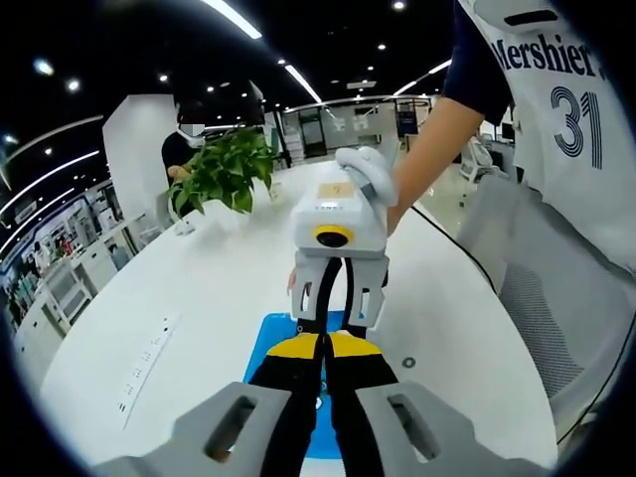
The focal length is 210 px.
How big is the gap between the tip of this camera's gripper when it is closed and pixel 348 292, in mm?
68

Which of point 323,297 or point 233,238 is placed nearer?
point 323,297

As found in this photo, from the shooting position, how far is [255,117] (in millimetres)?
1677

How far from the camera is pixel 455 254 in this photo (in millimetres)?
356

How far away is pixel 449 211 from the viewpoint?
2.233 metres

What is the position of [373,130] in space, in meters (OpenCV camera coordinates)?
(1.451, -3.057, 5.187)

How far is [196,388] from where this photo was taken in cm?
19.7

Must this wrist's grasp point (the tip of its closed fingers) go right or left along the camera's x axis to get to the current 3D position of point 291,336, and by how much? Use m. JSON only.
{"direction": "left", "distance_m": 0.044}

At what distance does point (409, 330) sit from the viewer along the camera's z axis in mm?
245

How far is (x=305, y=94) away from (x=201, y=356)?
19.416 feet

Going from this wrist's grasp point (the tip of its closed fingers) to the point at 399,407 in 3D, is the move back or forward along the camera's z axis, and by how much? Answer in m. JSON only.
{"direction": "back", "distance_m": 0.069}

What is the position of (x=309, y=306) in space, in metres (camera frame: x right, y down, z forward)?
(-0.010, 0.059, 0.178)

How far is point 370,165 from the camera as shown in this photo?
0.476 ft

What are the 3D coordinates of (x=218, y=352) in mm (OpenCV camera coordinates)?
(-156, 170, 257)

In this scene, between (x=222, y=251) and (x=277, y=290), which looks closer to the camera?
(x=277, y=290)

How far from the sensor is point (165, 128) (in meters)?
2.318

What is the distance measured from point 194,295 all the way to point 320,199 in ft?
1.315

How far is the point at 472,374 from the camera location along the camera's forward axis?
0.158 metres

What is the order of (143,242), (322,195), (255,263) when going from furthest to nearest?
(143,242) → (255,263) → (322,195)

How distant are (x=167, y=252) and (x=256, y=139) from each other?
20.80 inches

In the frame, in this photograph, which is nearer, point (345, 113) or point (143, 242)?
point (143, 242)

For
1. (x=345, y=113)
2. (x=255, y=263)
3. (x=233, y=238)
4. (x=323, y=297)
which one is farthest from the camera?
(x=345, y=113)

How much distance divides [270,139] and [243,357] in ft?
5.810

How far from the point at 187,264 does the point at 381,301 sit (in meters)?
0.569

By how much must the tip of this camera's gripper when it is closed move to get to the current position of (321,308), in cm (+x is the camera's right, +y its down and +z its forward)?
(-0.3, 0.3, 6.5)

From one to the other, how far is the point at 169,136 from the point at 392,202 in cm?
165.5

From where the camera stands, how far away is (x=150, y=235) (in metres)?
1.851
